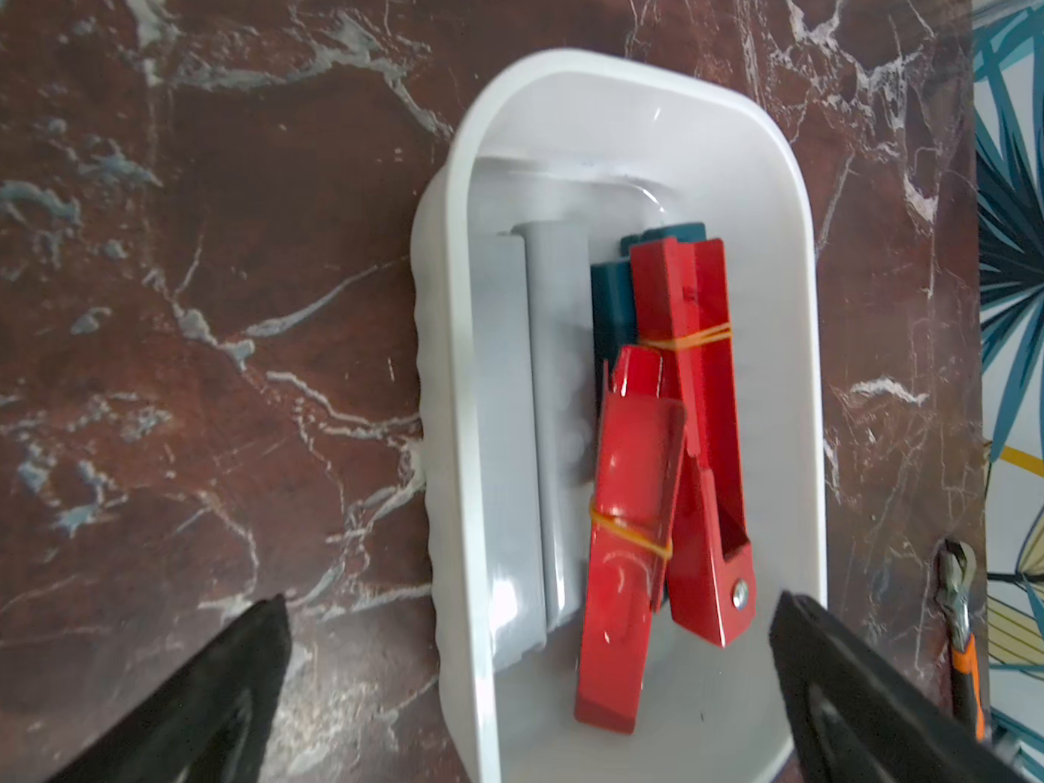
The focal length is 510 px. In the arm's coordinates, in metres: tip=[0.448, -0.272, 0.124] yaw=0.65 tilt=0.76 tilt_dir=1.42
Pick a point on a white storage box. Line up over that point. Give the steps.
White storage box: pixel (621, 77)
Spot straight below the gripper: (367, 494)
Offset right in the image ≈ 0.056 m
Offset up in the image ≈ 0.126 m
Image right, in the arm's axes = (cos(yaw), sin(yaw)) = (cos(0.65), sin(0.65)) = (0.796, 0.605)
Image up, in the arm's axes = (-sin(yaw), cos(yaw)) = (-0.605, 0.796)
Move = offset right × image right + offset up × image up = 0.056 × (0.796, 0.605) + 0.126 × (-0.605, 0.796) = (-0.032, 0.134) m
Target = tip + move = (0.448, -0.272) + (-0.032, 0.134) = (0.416, -0.138) m
Length of the move = √((-0.032)² + 0.134²) = 0.138 m
Lined up to begin with (within 0.02 m)? 0.138 ≥ 0.02, so no
